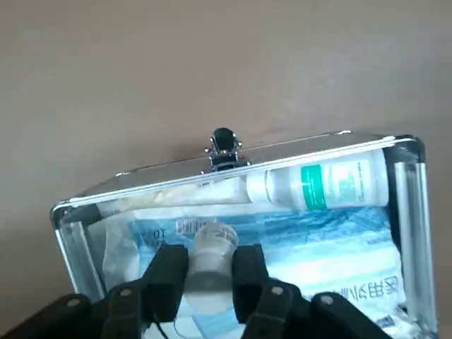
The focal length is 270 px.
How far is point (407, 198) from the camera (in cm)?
18.2
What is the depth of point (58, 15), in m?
0.274
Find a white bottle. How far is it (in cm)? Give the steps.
Location: (352, 180)
Edge pixels: (250, 199), (387, 176)
Size in the image = √((387 - 250)² + (199 - 176)²) = 139 px
Actual size ≈ 9.7 cm
Distance = focal length × actual size / size in the image = 270 × 9.7 / 139 = 18.8 cm
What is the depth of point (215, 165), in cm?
19.0
